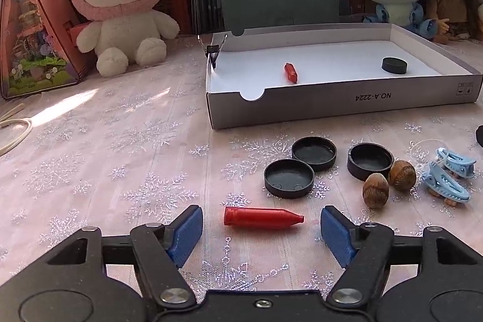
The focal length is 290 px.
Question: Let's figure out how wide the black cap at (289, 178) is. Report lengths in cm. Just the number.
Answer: 3.4

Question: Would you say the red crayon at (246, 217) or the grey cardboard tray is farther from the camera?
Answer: grey cardboard tray

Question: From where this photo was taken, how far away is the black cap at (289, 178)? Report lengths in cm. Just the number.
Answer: 19.7

